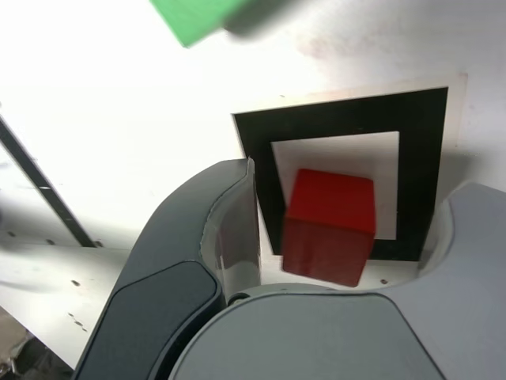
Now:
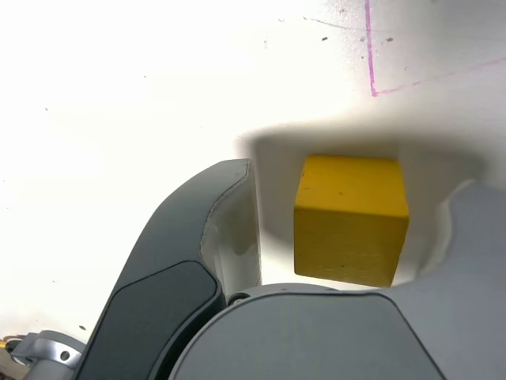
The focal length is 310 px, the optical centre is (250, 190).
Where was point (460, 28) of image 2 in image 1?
out of view
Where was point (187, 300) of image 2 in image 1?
on the gripper
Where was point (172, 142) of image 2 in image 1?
out of view
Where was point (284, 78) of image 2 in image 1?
out of view
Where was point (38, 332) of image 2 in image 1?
out of view
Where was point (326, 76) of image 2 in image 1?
out of view
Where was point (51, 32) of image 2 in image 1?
out of view
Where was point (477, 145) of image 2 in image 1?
out of view
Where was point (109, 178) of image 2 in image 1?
out of view
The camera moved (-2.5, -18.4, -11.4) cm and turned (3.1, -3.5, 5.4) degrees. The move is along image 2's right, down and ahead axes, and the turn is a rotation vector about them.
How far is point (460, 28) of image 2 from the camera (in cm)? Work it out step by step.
Same point in image 1: out of view, so can't triangulate
Depth by eye ≈ 10.2 cm
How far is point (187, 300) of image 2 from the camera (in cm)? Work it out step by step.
Same point in image 1: it moves with the camera, so can't triangulate
Depth by eye ≈ 6.6 cm
